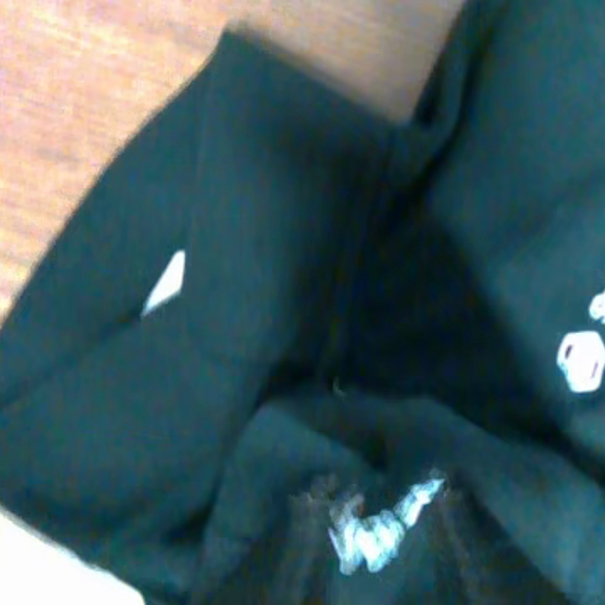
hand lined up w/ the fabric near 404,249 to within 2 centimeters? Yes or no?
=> yes
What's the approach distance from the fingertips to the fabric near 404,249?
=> about 13.5 centimeters
